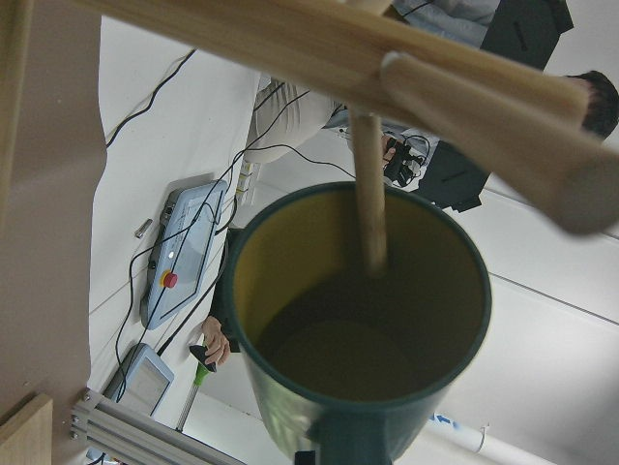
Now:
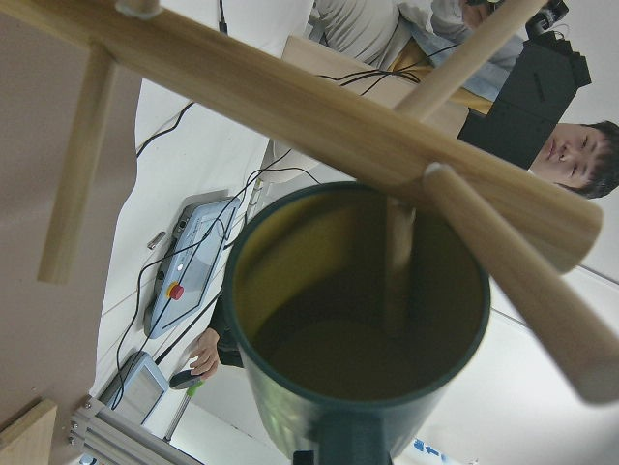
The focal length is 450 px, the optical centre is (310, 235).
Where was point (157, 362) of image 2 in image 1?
[159, 353]
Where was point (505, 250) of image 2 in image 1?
[469, 105]
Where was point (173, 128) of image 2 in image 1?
[147, 109]
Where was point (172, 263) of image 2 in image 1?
[163, 251]
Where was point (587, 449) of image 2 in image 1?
[596, 402]
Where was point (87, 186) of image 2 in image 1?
[10, 124]
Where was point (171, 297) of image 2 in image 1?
[166, 286]
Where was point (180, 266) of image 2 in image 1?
[171, 254]
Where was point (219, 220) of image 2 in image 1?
[206, 204]
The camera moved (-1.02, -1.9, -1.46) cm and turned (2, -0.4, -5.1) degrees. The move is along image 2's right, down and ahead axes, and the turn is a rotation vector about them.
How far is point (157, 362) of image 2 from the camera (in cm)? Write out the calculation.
Same point in image 1: (159, 353)
Lens distortion: small
Corrected for the turn = (159, 353) rotated by (-2, 0.4, 5.1) degrees = (150, 356)
Parallax in x = 150 − 157 = -7 px, too small to triangulate
Depth by eye ≈ 106.9 cm
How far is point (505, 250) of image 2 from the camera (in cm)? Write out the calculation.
Same point in image 1: (469, 105)
Lens distortion: small
Corrected for the turn = (469, 105) rotated by (-2, 0.4, 5.1) degrees = (481, 136)
Parallax in y = 136 − 250 = -114 px
Pixels from centre = 136 − 235 = -99 px
Depth = (focal length × move down − pixels from centre × move ahead) / parallax = (450 × (-1.9) − (-99) × (-1.46)) / (-114) = (-855 − 144.54) / (-114) = -999.54 / (-114) = 8.8 cm
